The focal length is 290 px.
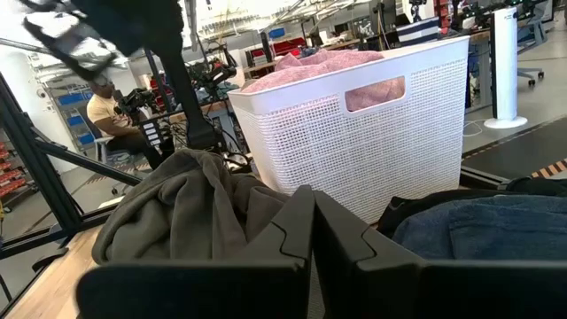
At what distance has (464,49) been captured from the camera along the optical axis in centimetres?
37.4

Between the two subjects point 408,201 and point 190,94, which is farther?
point 190,94

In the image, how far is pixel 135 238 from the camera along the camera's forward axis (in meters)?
0.315

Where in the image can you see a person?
(107, 110)

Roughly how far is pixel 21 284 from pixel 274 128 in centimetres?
60.2

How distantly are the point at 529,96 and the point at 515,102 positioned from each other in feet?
2.736

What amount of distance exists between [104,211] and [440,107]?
2.655 feet

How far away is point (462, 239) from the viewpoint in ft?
0.684

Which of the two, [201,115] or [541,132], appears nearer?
[201,115]

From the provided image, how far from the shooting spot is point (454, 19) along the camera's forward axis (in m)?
3.320

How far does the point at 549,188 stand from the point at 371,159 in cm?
18.2

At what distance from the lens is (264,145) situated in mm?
355

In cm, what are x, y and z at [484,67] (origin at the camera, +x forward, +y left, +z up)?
(317.3, -225.0, 102.0)

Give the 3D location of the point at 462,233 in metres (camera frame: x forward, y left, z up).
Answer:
(0.211, -0.133, -0.055)

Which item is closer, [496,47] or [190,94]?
[190,94]

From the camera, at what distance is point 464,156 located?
2267mm

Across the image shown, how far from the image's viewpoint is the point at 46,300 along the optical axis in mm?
456

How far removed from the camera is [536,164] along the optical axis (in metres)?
1.887
